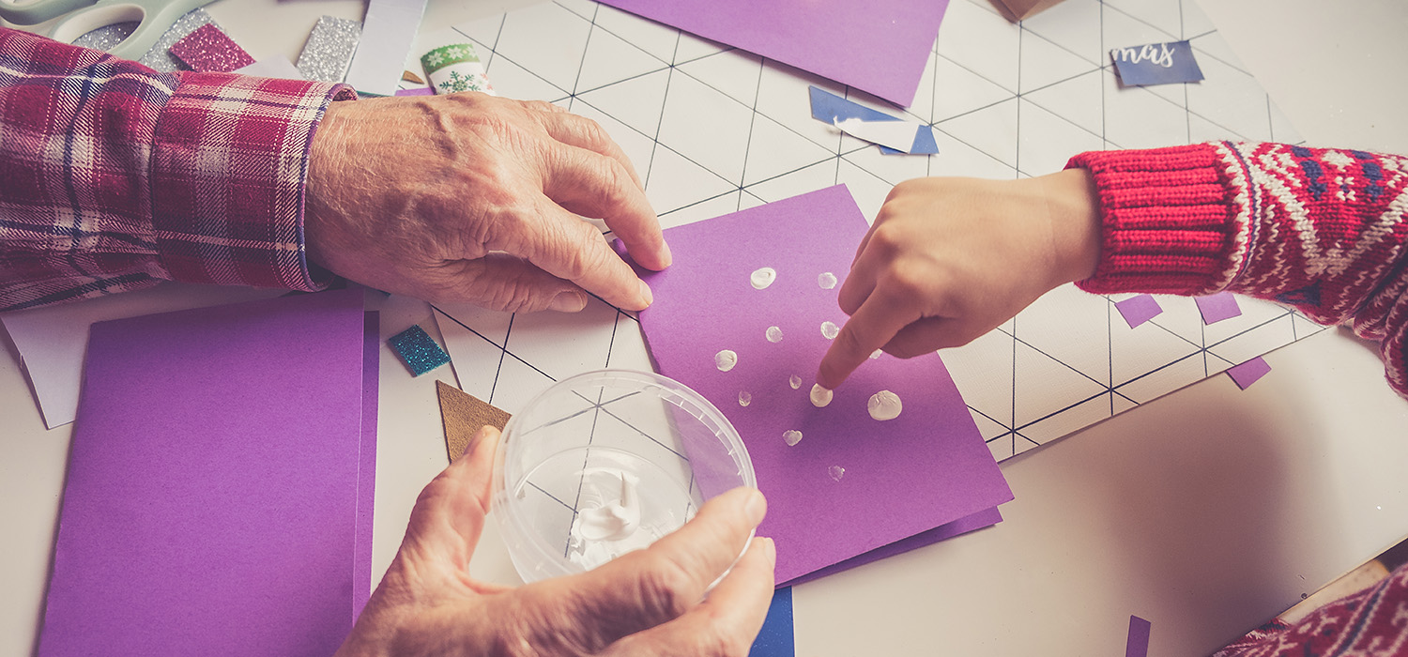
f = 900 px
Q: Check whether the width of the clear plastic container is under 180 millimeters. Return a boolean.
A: True
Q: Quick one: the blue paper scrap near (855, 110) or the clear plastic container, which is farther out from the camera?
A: The blue paper scrap
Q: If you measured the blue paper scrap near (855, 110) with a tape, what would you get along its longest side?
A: 67 millimeters
